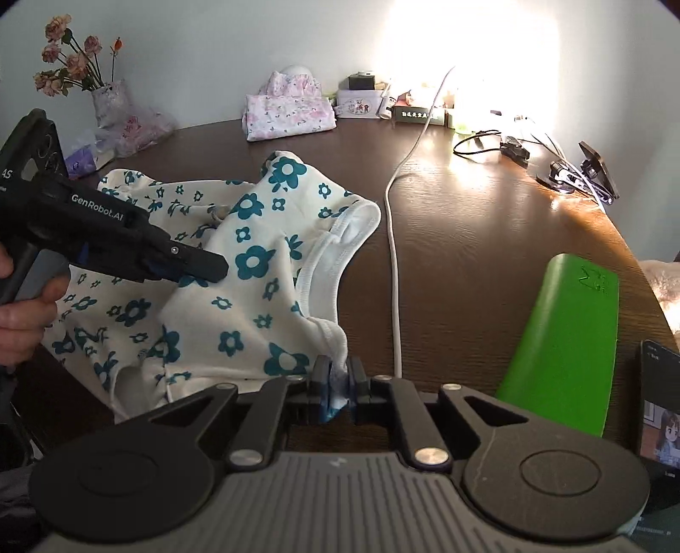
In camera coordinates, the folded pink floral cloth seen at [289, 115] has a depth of 0.512m.
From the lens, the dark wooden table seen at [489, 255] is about 0.247m away.
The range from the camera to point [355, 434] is 0.150m.
